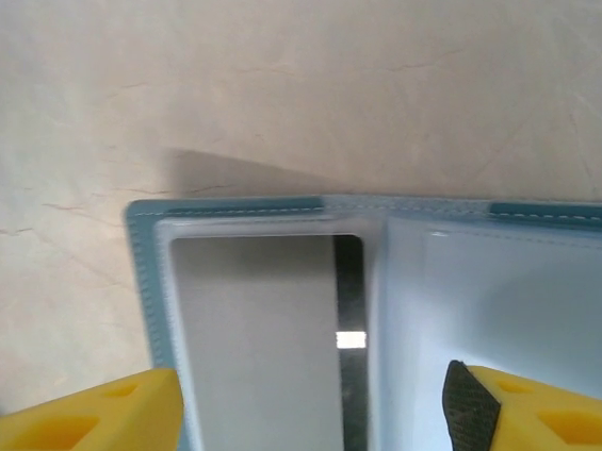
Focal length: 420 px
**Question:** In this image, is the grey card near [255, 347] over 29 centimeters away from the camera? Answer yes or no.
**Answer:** no

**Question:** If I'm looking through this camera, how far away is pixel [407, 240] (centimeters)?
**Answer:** 10.5

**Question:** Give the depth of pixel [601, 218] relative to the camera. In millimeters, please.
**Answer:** 92

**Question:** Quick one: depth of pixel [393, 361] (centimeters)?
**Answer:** 11.6

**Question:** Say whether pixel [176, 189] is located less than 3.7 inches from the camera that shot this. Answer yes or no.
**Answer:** no

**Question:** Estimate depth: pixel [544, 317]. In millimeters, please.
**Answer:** 98

